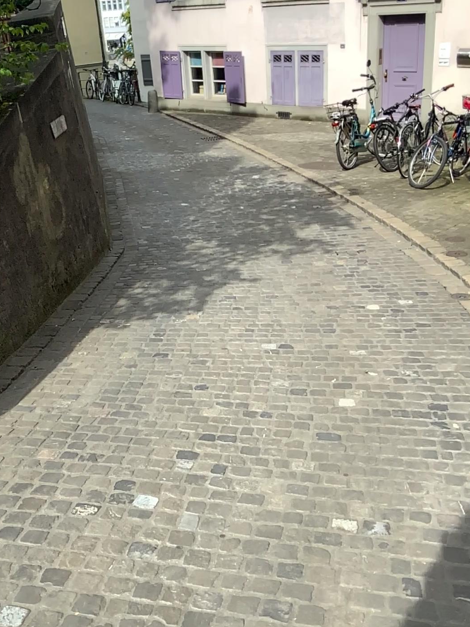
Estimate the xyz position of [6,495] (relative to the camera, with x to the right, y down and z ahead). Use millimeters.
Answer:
(-899, 718, 2765)

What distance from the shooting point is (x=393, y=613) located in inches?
84.5

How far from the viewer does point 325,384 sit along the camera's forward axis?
385 cm

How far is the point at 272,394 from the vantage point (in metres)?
3.73

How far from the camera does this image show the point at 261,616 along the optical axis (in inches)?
84.0

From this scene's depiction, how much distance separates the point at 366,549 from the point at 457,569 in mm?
303

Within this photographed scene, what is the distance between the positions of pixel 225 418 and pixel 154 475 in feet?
2.05

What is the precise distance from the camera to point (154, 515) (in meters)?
2.64

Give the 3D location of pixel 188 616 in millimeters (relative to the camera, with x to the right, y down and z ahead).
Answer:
(-143, 924, 2131)

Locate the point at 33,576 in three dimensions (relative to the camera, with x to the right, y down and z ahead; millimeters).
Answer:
(-663, 865, 2300)

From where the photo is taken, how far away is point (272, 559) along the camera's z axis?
7.87 feet

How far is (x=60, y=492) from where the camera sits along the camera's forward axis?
2.79 meters

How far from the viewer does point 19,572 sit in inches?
91.1

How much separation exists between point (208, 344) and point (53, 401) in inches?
45.5

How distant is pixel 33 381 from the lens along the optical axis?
3899mm
